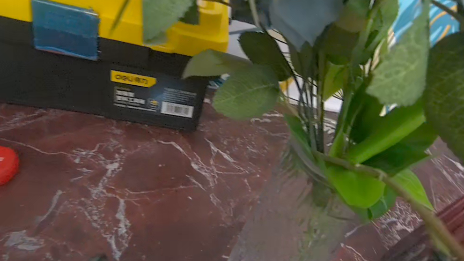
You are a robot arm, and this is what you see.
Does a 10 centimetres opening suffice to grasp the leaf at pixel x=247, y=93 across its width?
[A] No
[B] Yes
B
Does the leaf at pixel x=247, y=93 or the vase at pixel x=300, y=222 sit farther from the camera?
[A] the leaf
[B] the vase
B
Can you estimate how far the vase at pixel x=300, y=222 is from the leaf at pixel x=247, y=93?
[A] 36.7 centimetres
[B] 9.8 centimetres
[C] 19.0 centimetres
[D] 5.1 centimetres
B
